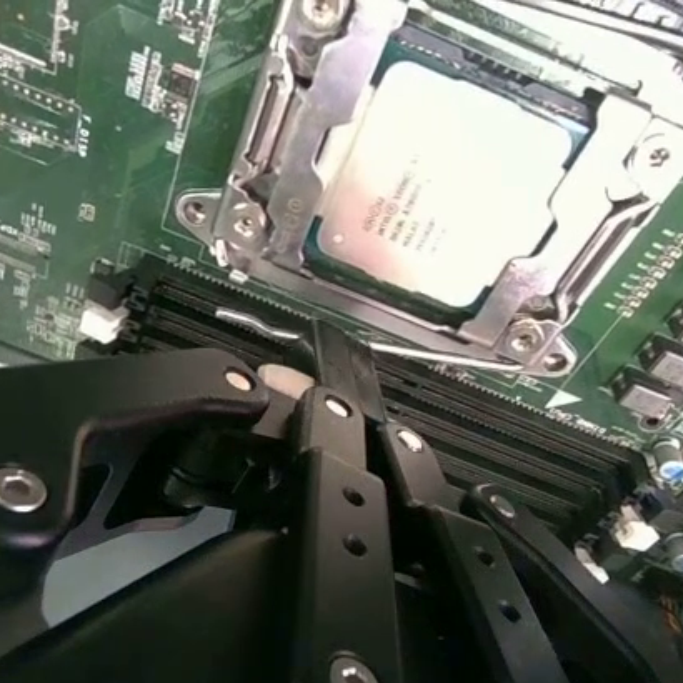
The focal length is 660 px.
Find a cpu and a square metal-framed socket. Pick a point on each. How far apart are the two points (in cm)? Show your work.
Cpu: at (448, 175), depth ≈ 13.3 cm
Square metal-framed socket: at (257, 184), depth ≈ 14.6 cm
Difference in the image plane ≈ 3.9 cm
Depth difference = 14.6 - 13.3 = 1.3 cm
Distance = sqrt(difference in the image plane^2 + depth difference^2) = sqrt(3.9^2 + 1.3^2) = 4.1 cm
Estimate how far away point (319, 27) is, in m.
0.123
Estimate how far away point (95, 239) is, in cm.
16.6
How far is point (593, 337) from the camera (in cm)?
15.9
